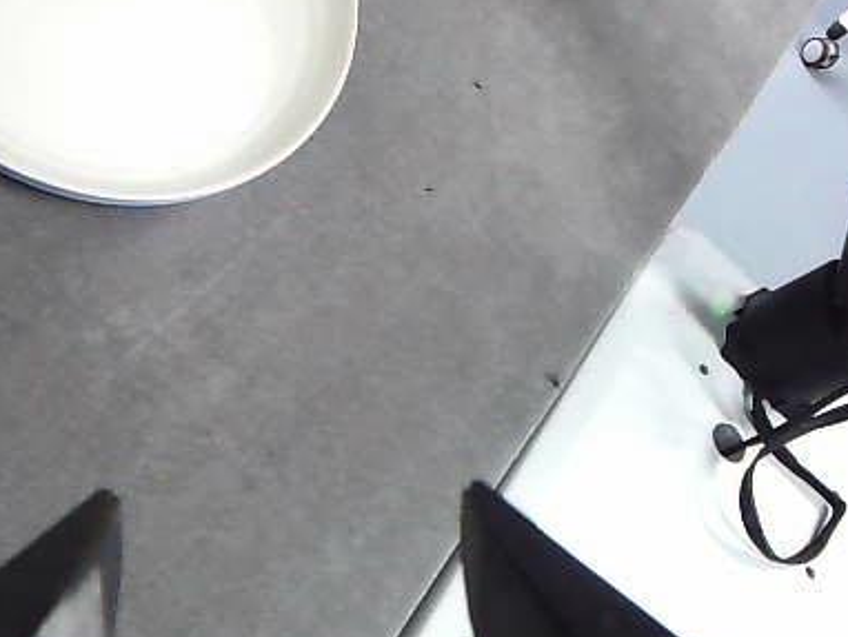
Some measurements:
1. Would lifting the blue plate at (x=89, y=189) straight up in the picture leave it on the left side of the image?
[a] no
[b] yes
[b]
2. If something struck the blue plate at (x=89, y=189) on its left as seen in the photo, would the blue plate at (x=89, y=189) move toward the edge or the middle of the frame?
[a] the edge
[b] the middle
[b]
